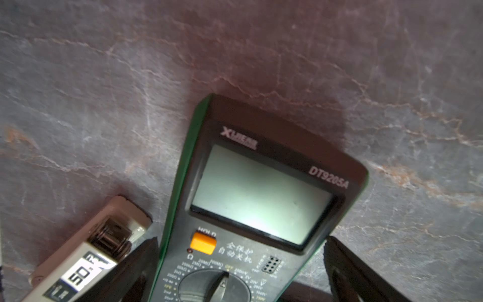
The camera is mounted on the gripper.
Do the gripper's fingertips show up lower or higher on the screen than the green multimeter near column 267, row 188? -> lower
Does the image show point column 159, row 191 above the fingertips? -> yes
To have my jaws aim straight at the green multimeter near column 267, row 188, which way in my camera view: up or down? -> up
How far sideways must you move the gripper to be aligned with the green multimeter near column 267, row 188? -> 1.2 cm right
